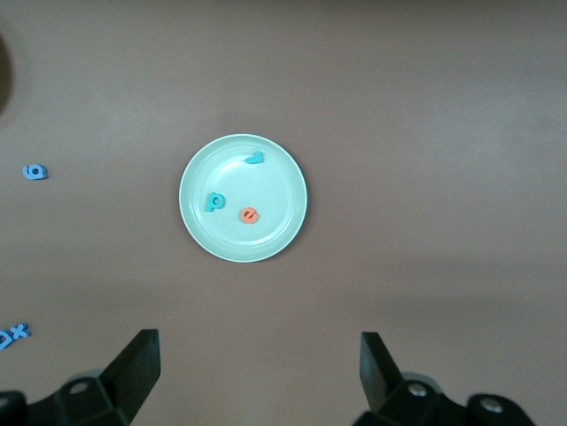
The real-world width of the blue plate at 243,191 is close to 19.7 cm.
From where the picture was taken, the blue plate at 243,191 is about 54.7 cm away.
